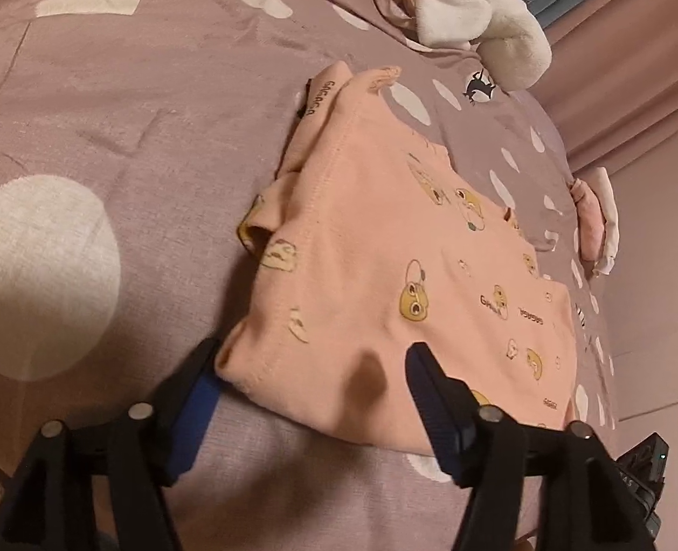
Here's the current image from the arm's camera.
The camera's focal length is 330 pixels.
**Question:** Checking: how far is pixel (455, 363) from my camera right now? Roughly is fine.
**Answer:** 15 centimetres

**Question:** I'd like the distance from the camera to pixel (451, 339). Roughly is fine.
**Answer:** 15 centimetres

**Question:** the depth at pixel (523, 224)? Roughly is fine.
**Answer:** 40 centimetres

**Question:** Depth of pixel (230, 541) from the viewer? Roughly is fine.
**Answer:** 8 centimetres

**Question:** Hey, which is nearer the camera, pixel (74, 291) or pixel (99, 75)?
**Answer:** pixel (74, 291)

